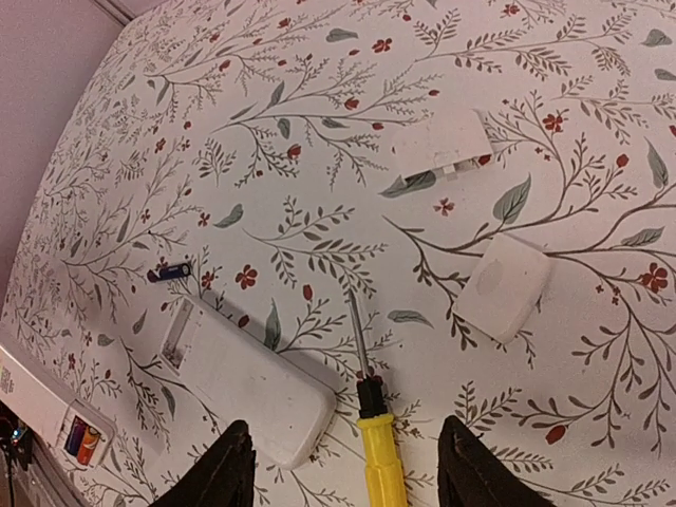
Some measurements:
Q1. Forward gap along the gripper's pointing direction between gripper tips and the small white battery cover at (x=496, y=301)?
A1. Roughly 7.6cm.

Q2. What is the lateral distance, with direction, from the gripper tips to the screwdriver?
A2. Right by 2.1cm.

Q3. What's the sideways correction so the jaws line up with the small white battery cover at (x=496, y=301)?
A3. Right by 7.6cm.

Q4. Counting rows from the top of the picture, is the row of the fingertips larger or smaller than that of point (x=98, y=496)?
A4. Smaller.

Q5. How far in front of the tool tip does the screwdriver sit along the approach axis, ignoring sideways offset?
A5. Roughly 2.4cm.

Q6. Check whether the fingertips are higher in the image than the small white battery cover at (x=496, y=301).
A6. No.

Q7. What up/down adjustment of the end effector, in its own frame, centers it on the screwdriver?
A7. Down by 7.8cm.

